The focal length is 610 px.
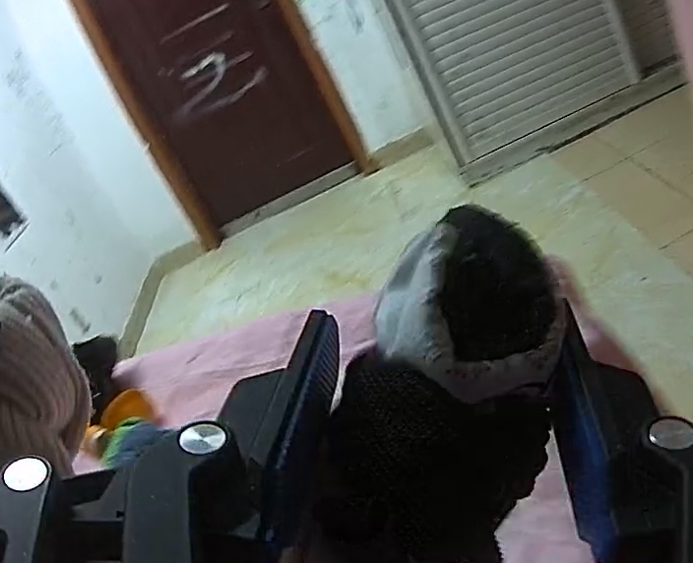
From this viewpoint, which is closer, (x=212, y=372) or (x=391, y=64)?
(x=212, y=372)

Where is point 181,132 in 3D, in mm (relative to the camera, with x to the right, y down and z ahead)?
(-761, -648, 2619)

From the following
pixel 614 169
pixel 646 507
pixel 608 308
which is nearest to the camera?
pixel 646 507

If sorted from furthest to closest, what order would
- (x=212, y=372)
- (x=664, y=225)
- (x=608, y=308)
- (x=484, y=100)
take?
(x=484, y=100) > (x=664, y=225) > (x=608, y=308) > (x=212, y=372)

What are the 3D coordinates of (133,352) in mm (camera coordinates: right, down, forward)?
(-859, 308, 2328)

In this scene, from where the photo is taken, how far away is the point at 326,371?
0.115 meters

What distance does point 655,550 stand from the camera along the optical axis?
0.068 metres

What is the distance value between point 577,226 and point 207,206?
5.785ft

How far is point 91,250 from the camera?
2.359m

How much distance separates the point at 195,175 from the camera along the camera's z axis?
272.5cm

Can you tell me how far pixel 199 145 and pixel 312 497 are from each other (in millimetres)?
2717

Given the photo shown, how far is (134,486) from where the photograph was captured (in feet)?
0.257

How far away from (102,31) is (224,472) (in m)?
2.734

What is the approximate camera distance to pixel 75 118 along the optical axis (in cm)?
248.9

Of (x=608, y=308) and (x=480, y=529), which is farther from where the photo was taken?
(x=608, y=308)

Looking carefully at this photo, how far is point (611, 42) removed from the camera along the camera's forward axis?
1.918m

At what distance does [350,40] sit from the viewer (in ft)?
7.990

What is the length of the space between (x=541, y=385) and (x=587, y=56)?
85.55 inches

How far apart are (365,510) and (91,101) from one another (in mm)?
2763

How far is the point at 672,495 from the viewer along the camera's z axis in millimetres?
71

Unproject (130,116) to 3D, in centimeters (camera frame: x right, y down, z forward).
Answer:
(-98.5, -69.4, 251.5)

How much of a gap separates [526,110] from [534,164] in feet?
0.654

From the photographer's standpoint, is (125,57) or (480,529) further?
(125,57)
